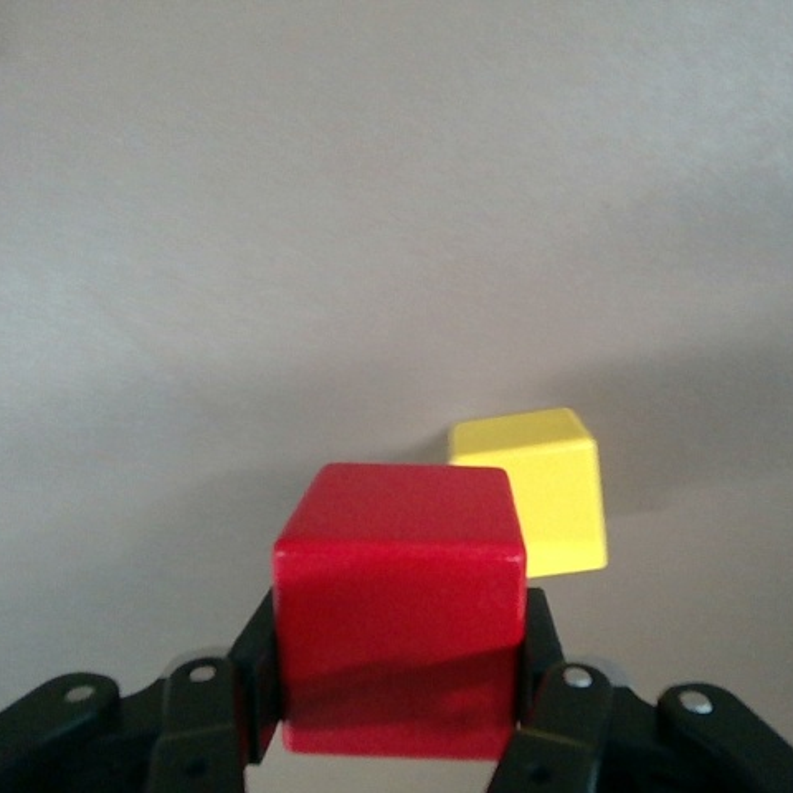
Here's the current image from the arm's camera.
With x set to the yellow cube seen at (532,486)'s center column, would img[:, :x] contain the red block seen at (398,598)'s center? yes
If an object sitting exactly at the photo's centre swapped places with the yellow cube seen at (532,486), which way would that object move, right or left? right
